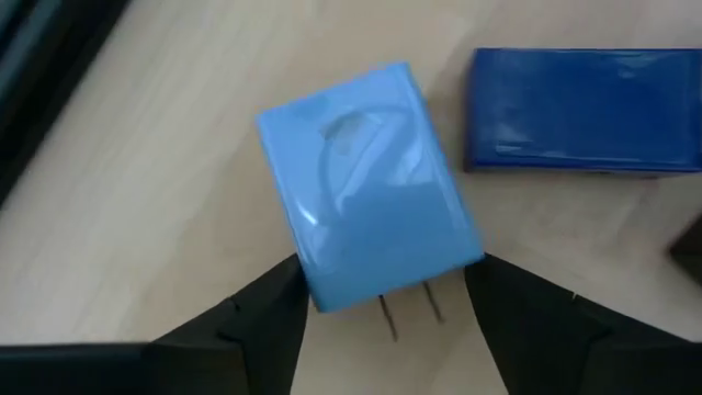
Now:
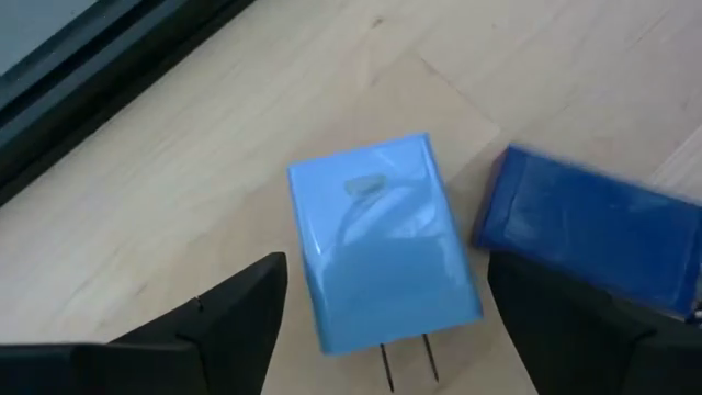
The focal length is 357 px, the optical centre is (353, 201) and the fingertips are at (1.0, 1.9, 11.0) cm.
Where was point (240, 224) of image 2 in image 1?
[226, 204]
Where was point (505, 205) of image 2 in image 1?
[489, 116]
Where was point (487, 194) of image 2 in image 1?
[468, 109]
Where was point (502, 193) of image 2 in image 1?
[483, 102]
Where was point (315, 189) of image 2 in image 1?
[287, 141]
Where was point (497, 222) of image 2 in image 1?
[485, 137]
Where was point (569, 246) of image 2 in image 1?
[566, 139]
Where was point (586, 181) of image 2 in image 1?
[566, 61]
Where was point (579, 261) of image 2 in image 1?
[580, 151]
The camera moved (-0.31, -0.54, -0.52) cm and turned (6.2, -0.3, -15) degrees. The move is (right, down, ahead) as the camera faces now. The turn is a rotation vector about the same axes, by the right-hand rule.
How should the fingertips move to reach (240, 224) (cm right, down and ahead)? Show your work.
Match in image 1: (226, 204)
Lens distortion: small
Without the rotation = (226, 204) rotated by (-6.2, 0.3, 15) degrees = (226, 209)
Disparity in y = 209 - 224 = -15 px
Pixels from centre = 209 - 201 = 8 px
Depth = (focal length × move down - pixels from centre × move ahead) / disparity = (357 × (-0.54) - 8 × (-0.52)) / (-15) = (-192.78 - (-4.16)) / (-15) = -188.62 / (-15) = 12.6 cm
Right of the camera = (x - centre x) × depth / focal length = (240 - 353) × 12.6 / 357 = -4.0 cm
Down from the camera = (y - centre y) × depth / focal length = (224 - 201) × 12.6 / 357 = 0.8 cm
Offset = (right, down, depth) - fingertips = (-4.0, 0.8, 12.6) - (1.0, 1.9, 11.0) = (-5.0, -1.1, 1.6) cm
Between the fingers? no
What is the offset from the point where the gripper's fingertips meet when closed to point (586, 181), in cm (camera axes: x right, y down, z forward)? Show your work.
Match in image 1: (566, 61)
Lens distortion: small
Without the rotation = (566, 61) rotated by (-6.2, 0.3, 15) degrees = (586, 161)
Disparity in y = 161 - 181 = -20 px
Pixels from centre = 161 - 201 = -40 px
Depth = (focal length × move down - pixels from centre × move ahead) / disparity = (357 × (-0.54) - (-40) × (-0.52)) / (-20) = (-192.78 - 20.8) / (-20) = -213.58 / (-20) = 10.7 cm
Right of the camera = (x - centre x) × depth / focal length = (586 - 353) × 10.7 / 357 = 7.0 cm
Down from the camera = (y - centre y) × depth / focal length = (181 - 201) × 10.7 / 357 = -0.6 cm
Offset = (right, down, depth) - fingertips = (7.0, -0.6, 10.7) - (1.0, 1.9, 11.0) = (6.0, -2.5, -0.3) cm
Between the fingers? no
